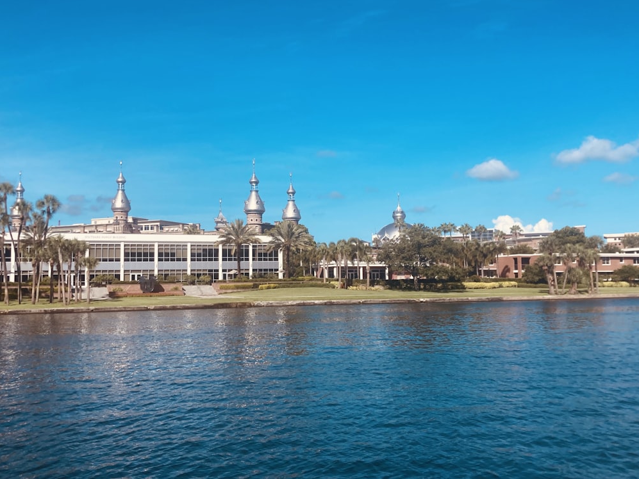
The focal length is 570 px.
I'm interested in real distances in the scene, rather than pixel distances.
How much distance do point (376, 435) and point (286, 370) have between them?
40.6ft

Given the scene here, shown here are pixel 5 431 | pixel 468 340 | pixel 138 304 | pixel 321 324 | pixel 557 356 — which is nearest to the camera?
pixel 5 431

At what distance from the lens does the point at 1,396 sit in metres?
27.3

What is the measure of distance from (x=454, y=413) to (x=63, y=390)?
18.9 meters

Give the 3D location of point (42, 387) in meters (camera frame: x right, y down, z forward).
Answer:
(-14.20, 7.59, 28.97)

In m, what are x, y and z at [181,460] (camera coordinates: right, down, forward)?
(-4.61, 7.39, 18.82)

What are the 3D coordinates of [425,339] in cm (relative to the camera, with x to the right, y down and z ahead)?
(838, 791, 4475)

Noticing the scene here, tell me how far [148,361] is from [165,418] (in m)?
13.1

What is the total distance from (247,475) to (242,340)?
26925mm

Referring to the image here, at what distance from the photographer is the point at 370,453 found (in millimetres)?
19373

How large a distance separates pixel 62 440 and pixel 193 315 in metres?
45.3

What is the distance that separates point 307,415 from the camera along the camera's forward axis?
78.1 feet

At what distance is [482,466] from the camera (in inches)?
715

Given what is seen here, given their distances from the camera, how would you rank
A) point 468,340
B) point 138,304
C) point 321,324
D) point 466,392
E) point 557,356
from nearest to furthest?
1. point 466,392
2. point 557,356
3. point 468,340
4. point 321,324
5. point 138,304

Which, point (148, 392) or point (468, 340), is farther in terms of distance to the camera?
point (468, 340)

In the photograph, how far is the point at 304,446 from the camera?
20216mm

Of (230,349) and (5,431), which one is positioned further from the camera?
(230,349)

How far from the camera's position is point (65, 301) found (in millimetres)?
76478

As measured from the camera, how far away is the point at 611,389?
2718 cm

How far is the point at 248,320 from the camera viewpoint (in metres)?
60.1

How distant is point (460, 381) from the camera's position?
96.6 ft

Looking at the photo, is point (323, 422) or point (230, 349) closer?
point (323, 422)

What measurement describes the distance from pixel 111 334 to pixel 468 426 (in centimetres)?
3560
